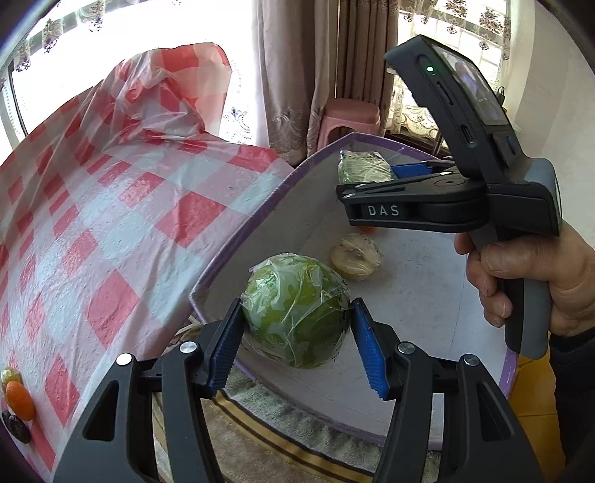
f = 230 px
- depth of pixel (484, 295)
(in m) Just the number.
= 0.113
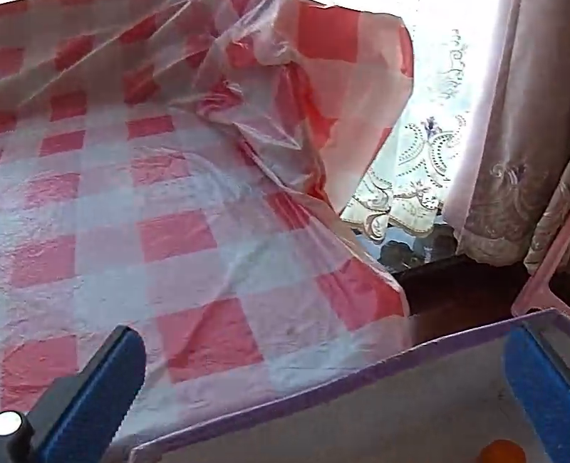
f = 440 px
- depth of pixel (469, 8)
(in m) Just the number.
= 0.860
